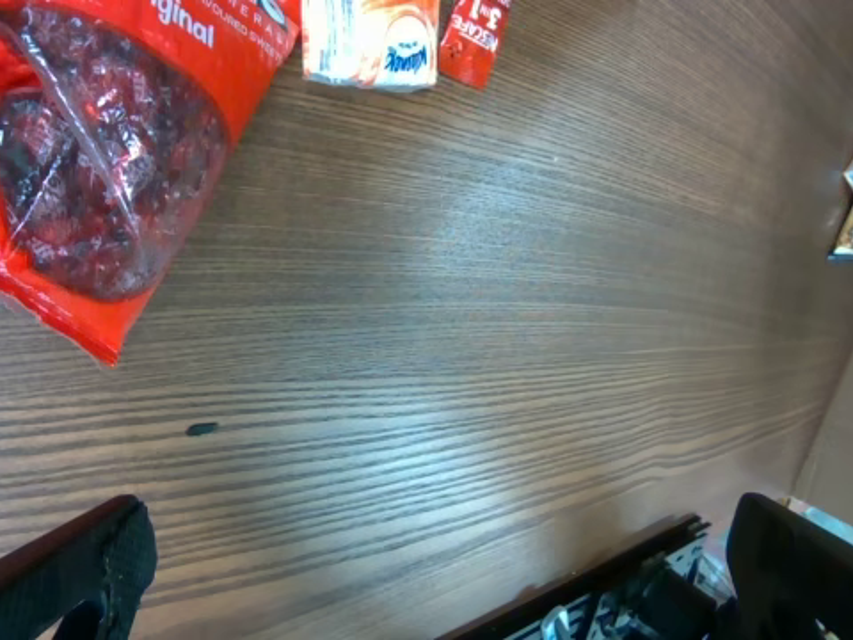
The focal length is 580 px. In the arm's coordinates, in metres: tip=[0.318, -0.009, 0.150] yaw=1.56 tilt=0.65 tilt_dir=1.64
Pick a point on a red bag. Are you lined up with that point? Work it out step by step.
Red bag: pixel (63, 107)
Going straight down, the gripper lands at: (174, 269)
Offset right in the picture ≈ -0.029 m
Offset up in the picture ≈ 0.062 m
Picture right, in the arm's axes = (cos(yaw), sin(yaw)) = (cos(1.56), sin(1.56)) = (0.011, 1.000)
Picture up, in the arm's axes = (-sin(yaw), cos(yaw)) = (-1.000, 0.011)
Move = offset right · picture right + offset up · picture up = -0.029 · (0.011, 1.000) + 0.062 · (-1.000, 0.011) = (-0.062, -0.028) m
Goal = tip + move = (0.318, -0.009) + (-0.062, -0.028) = (0.256, -0.037) m
Distance to move = √((-0.062)² + (-0.028)²) = 0.068 m
Lined up (within 0.02 m)? 0.068 ≥ 0.02, so no
